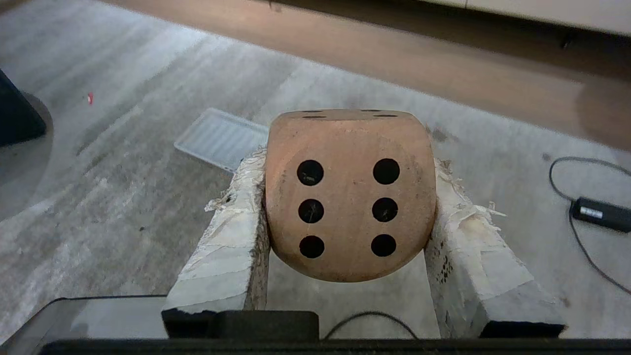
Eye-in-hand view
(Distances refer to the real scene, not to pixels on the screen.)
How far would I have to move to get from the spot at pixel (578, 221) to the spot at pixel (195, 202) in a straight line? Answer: 96.4 centimetres.
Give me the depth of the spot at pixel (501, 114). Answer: 95.3 centimetres.
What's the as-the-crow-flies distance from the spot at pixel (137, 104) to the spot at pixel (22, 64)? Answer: 71.2 centimetres.
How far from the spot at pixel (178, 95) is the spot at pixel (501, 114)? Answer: 107.9 centimetres.
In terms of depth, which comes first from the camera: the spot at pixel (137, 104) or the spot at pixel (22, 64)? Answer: The spot at pixel (137, 104).
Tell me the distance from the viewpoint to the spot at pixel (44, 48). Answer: 142.0 centimetres.
